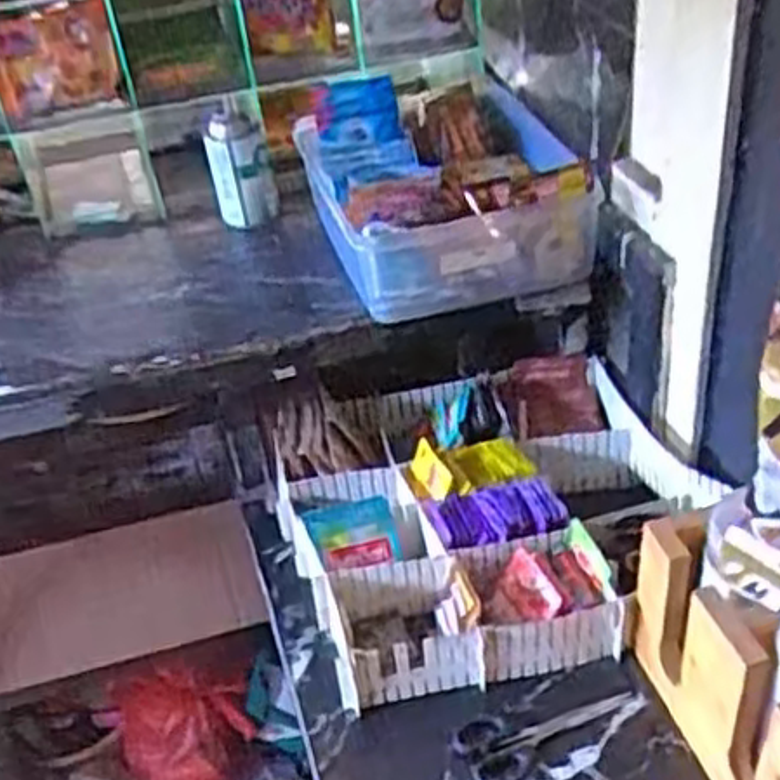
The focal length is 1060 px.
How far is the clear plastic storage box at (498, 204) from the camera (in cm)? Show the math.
Opposite edges: (311, 200), (598, 200)
Actual span ≈ 29.0 cm
Apparent span = 598 - 311 = 287 px
Depth = focal length * actual span / apparent span = 1060 * 29.0 / 287 = 107.1 cm
